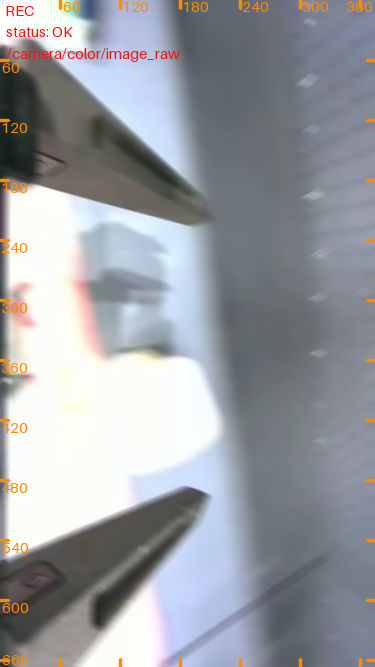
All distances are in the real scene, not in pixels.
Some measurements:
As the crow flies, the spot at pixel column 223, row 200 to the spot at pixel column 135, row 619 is 46.9 centimetres.
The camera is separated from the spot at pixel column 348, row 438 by 42.3 centimetres.
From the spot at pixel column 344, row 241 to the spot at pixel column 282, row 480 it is 31.4 centimetres.
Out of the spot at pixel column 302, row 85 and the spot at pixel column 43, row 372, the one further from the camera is the spot at pixel column 302, row 85.
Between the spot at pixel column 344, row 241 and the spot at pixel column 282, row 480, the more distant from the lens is the spot at pixel column 282, row 480.
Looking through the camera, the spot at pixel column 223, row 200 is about 37.8 centimetres away.
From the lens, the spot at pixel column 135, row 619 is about 36.2 centimetres away.
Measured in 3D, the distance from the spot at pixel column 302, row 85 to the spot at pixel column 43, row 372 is 42.9 centimetres.
